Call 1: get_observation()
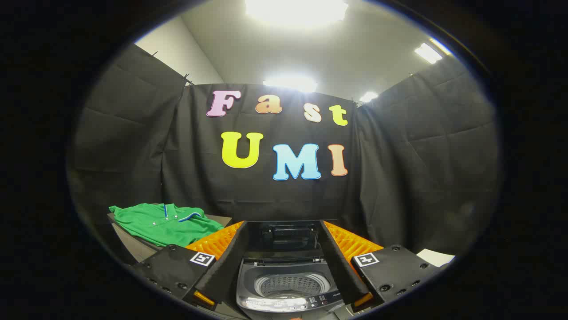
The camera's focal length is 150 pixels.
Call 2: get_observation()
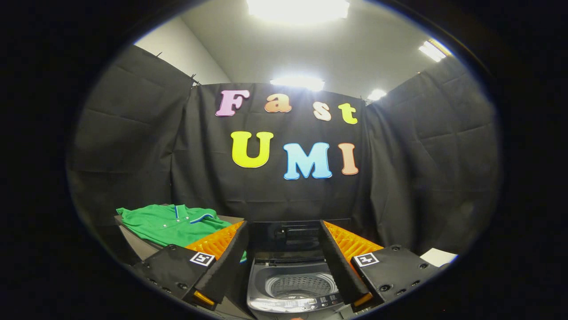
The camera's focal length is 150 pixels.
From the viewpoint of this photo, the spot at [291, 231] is 442 mm away.
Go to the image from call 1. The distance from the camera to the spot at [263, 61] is 1802 mm.
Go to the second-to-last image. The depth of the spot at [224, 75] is 2069 mm.
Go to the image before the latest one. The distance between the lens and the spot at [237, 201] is 940 mm.
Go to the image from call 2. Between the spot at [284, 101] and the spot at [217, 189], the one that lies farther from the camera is the spot at [284, 101].
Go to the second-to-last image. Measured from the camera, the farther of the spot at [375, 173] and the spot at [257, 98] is the spot at [257, 98].
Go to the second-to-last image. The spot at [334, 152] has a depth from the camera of 1132 mm.
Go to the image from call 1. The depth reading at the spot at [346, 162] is 1145 mm.
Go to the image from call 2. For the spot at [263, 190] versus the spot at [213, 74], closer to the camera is the spot at [263, 190].
